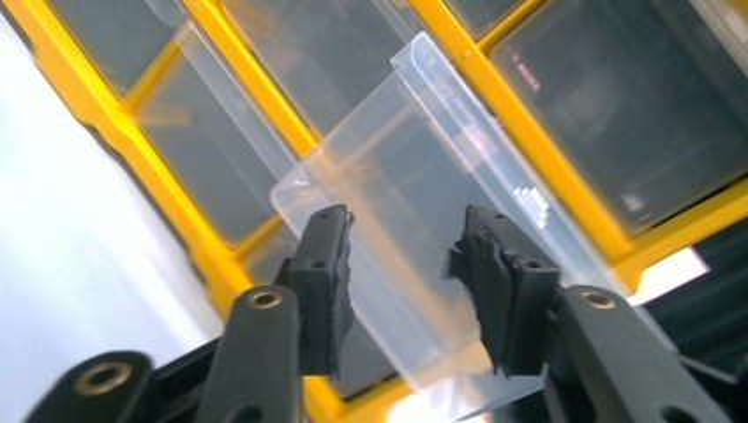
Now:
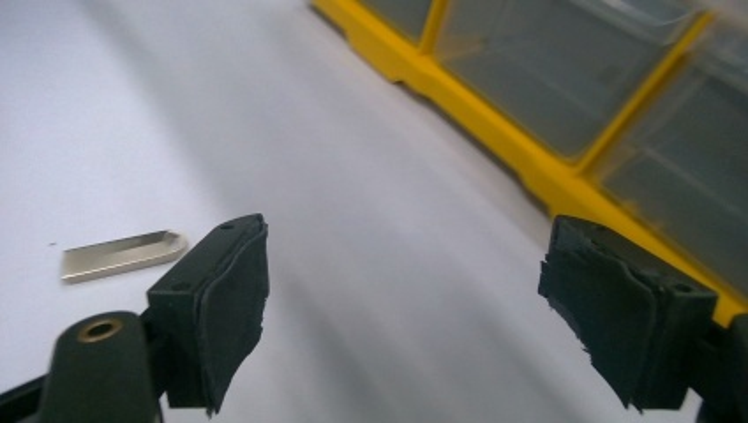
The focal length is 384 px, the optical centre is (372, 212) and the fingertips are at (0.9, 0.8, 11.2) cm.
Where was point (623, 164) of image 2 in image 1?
[271, 253]
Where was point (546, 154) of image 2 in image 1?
[213, 235]
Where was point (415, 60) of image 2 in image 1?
[113, 115]
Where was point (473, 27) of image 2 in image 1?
[187, 99]
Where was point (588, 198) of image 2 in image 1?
[235, 280]
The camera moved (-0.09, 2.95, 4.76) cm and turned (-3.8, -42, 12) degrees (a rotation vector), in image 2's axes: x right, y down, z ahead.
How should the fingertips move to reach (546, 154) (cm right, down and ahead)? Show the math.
Match in image 1: (213, 235)
Lens distortion: small
Without the rotation = (213, 235) rotated by (3.8, 42, -12) degrees = (512, 210)
Disparity in y = 210 - 154 = 56 px
Pixels from centre = 210 - 212 = -2 px
Depth = (focal length · move down - pixels from centre · move ahead) / disparity = (384 · 2.95 - (-2) · 4.76) / 56 = (1132.8 - (-9.52)) / 56 = 1142.32 / 56 = 20.4 cm
Right of the camera = (x - centre x) · depth / focal length = (546 - 372) · 20.4 / 384 = 9.2 cm
Down from the camera = (y - centre y) · depth / focal length = (154 - 212) · 20.4 / 384 = -3.1 cm
Offset = (right, down, depth) - fingertips = (9.2, -3.1, 20.4) - (0.9, 0.8, 11.2) = (8.3, -3.9, 9.2) cm
Is that point where the fingertips would close? no
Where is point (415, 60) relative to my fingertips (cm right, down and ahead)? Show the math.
Match in image 1: (113, 115)
Lens distortion: small
Without the rotation = (113, 115) rotated by (3.8, 42, -12) degrees = (409, 126)
Disparity in y = 126 - 60 = 66 px
Pixels from centre = 126 - 212 = -86 px
Depth = (focal length · move down - pixels from centre · move ahead) / disparity = (384 · 2.95 - (-86) · 4.76) / 66 = (1132.8 - (-409.36)) / 66 = 1542.16 / 66 = 23.4 cm
Right of the camera = (x - centre x) · depth / focal length = (415 - 372) · 23.4 / 384 = 2.6 cm
Down from the camera = (y - centre y) · depth / focal length = (60 - 212) · 23.4 / 384 = -9.3 cm
Offset = (right, down, depth) - fingertips = (2.6, -9.3, 23.4) - (0.9, 0.8, 11.2) = (1.7, -10.1, 12.2) cm
Is that point where the fingertips would close? no
